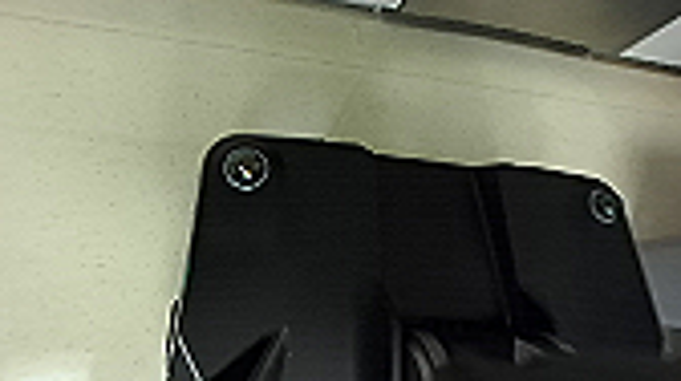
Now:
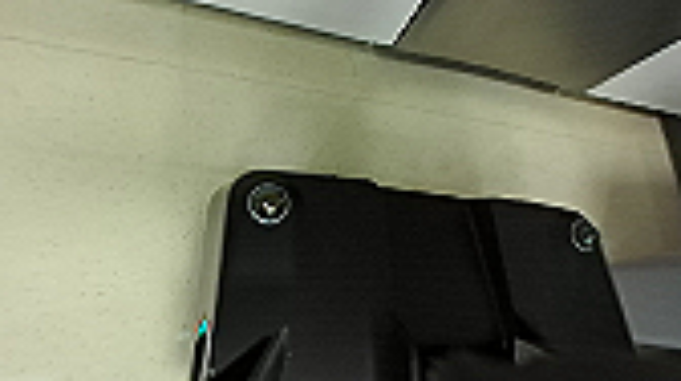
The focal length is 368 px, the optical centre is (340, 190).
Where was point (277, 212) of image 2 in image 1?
[254, 178]
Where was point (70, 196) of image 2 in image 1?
[70, 170]
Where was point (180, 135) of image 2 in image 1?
[177, 108]
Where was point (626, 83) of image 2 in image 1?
[669, 40]
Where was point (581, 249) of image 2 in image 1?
[603, 220]
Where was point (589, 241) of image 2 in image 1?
[611, 210]
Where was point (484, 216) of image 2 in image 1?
[489, 185]
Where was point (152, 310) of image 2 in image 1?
[149, 282]
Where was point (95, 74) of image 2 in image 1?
[93, 49]
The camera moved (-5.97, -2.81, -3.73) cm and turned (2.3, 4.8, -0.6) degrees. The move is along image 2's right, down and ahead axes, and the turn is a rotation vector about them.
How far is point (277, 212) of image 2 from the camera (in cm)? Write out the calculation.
Same point in image 1: (254, 178)
Lens distortion: small
Corrected for the turn = (254, 178) rotated by (-2.3, -4.8, 0.6) degrees = (221, 192)
Disparity in x = 221 - 277 = -56 px
Pixels from centre = 221 - 340 = -119 px
Depth = (focal length * move right - pixels from centre * move ahead) / disparity = (368 * (-5.97) - (-119) * (-3.73)) / (-56) = (-2196.96 - 443.87) / (-56) = -2640.83 / (-56) = 47.2 cm
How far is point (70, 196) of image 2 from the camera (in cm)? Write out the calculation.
Same point in image 1: (70, 170)
Lens distortion: small
Corrected for the turn = (70, 170) rotated by (-2.3, -4.8, 0.6) degrees = (20, 181)
Disparity in x = 20 - 70 = -50 px
Pixels from centre = 20 - 340 = -320 px
Depth = (focal length * move right - pixels from centre * move ahead) / disparity = (368 * (-5.97) - (-320) * (-3.73)) / (-50) = (-2196.96 - 1193.6) / (-50) = -3390.56 / (-50) = 67.8 cm
